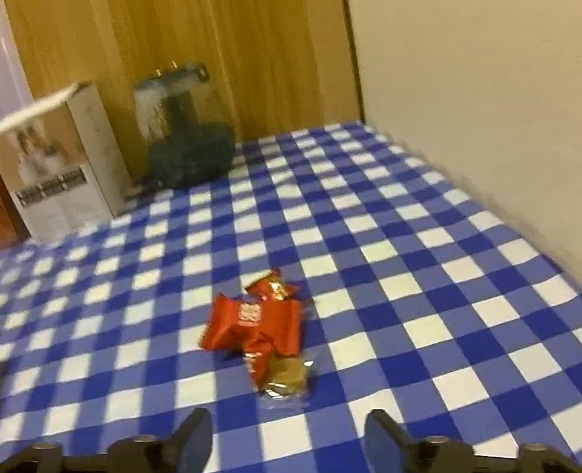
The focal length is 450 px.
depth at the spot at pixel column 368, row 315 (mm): 324
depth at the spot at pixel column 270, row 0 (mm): 632
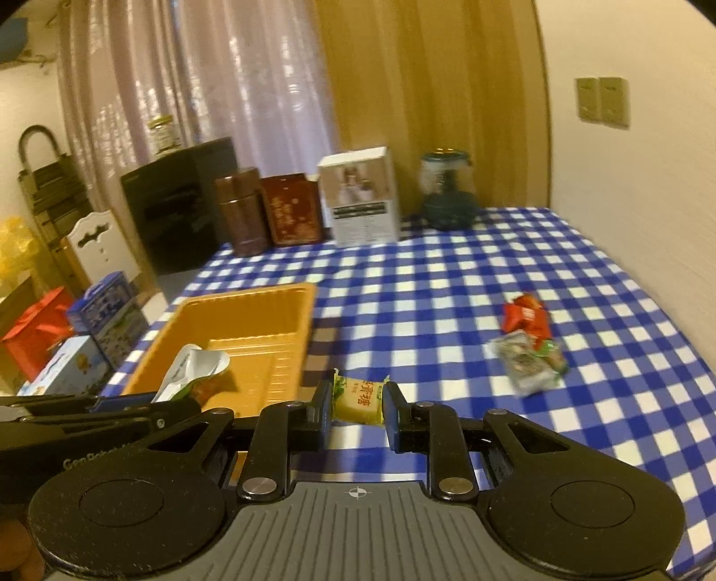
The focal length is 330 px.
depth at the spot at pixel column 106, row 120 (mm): 1341
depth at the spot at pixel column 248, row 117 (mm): 1397
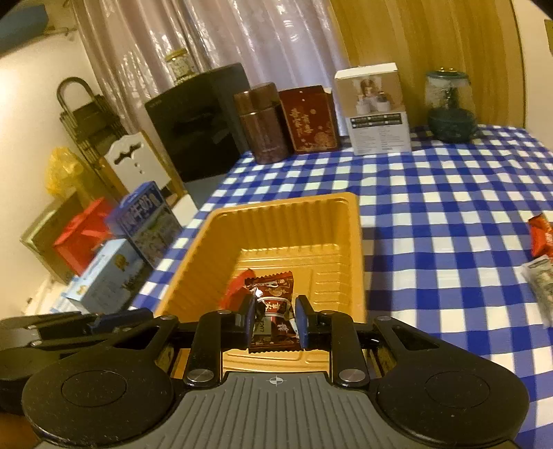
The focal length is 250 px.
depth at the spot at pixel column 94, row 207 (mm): 978
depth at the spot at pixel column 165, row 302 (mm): 262
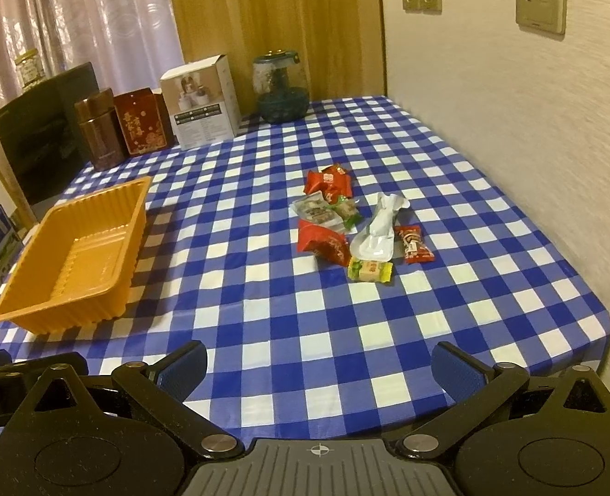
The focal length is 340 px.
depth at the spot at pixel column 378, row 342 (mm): 292
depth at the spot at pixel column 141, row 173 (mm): 688
